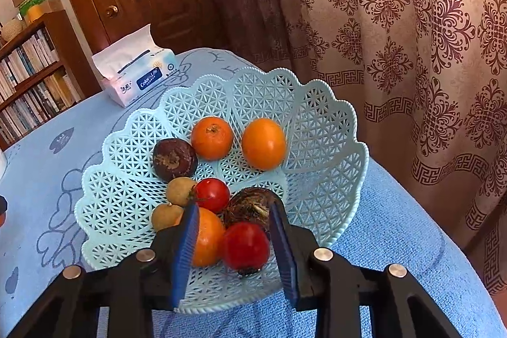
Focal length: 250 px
### If a horizontal line sweeps up the photo from its bottom edge, which would it touch first, the red tomato seen at [210, 194] or the orange fruit seen at [262, 138]?
A) the orange fruit
B) the red tomato
B

### If the photo is revealed on screen with a downward wipe, which of the orange fruit seen at [262, 138] or the red tomato seen at [210, 194] shows up first?
A) the red tomato
B) the orange fruit
B

